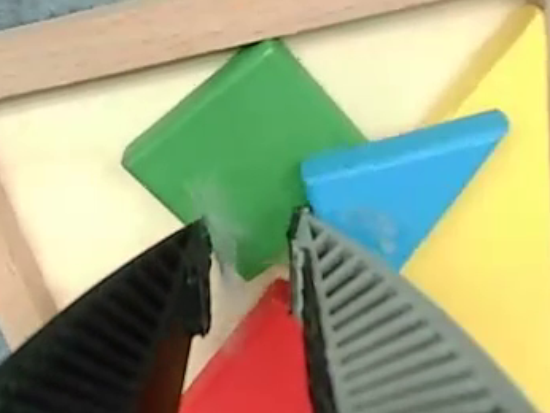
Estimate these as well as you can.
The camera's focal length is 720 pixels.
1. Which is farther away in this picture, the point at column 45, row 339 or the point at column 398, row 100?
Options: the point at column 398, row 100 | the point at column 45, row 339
the point at column 398, row 100
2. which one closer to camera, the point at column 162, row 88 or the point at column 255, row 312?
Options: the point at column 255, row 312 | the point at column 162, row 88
the point at column 162, row 88
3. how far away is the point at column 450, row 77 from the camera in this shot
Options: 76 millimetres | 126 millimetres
126 millimetres
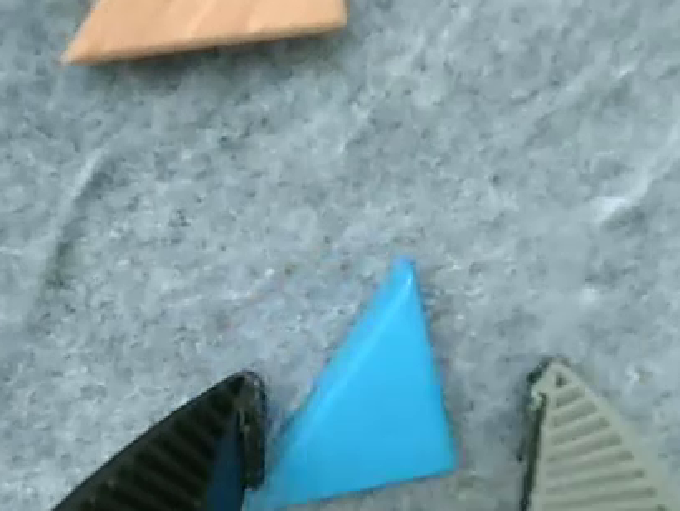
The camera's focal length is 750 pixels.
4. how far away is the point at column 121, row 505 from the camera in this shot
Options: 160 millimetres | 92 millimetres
92 millimetres
